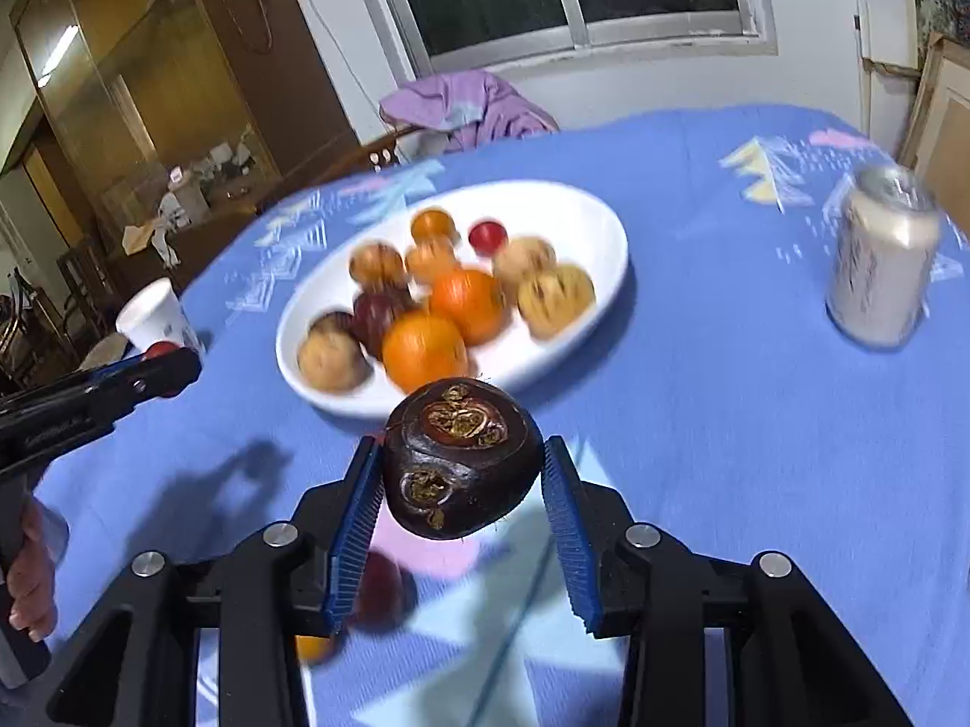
Horizontal move in the image needed to bring the plate @ [601, 241] to the dark plum @ [378, 592]: left.
Pushing the dark plum @ [378, 592] to the dark brown wrinkled fruit @ [461, 458] moves it, in depth from the camera, closer
To place the yellow fruit @ [313, 649] at the plate @ [601, 241], the robot would have to move it horizontally to the right in the image.
In the frame, the yellow fruit @ [313, 649] relative to the dark brown wrinkled fruit @ [461, 458] is on the left.
toward the yellow fruit @ [313, 649], the camera-relative depth direction for the plate @ [601, 241]: closer
Along the image's vertical axis, the plate @ [601, 241] is displaced from the yellow fruit @ [313, 649] in this direction: up.
The dark brown wrinkled fruit @ [461, 458] is the target; the vertical direction the dark plum @ [378, 592] needs to travel in the image is up.
